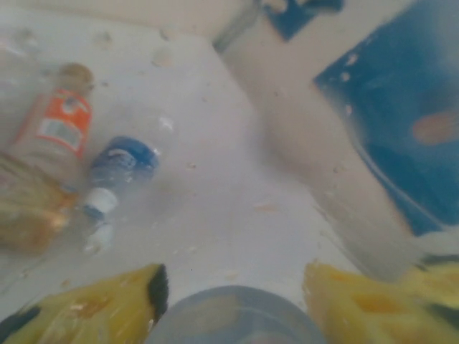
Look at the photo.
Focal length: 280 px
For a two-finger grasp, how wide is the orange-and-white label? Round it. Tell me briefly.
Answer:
Around 2 inches, I'd say.
